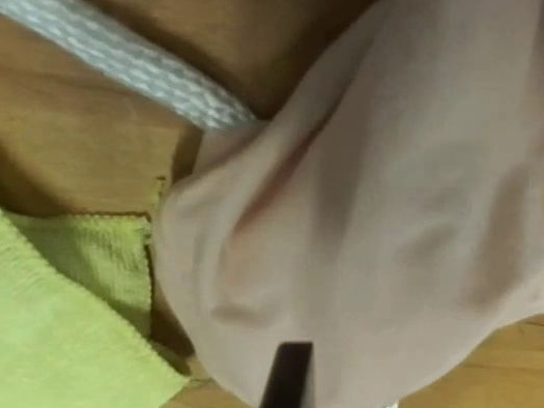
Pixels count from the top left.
* **point (210, 232) distance from viewpoint:** 19.8cm
* **depth of the peach cloth at pixel (540, 116):** 19.1cm
* **farther from lens, point (140, 248) or point (24, 36):** point (140, 248)
